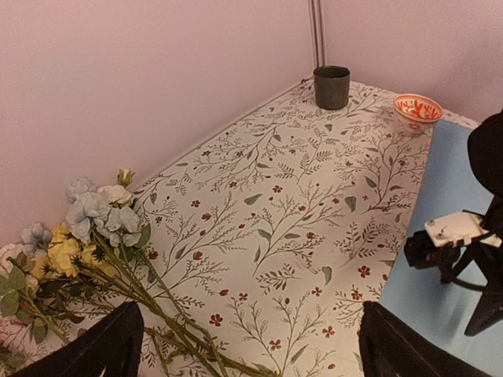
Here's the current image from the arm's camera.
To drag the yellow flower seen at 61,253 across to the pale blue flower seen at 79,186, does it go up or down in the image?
Up
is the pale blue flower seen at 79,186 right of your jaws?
Nope
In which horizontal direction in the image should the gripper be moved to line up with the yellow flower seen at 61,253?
Left
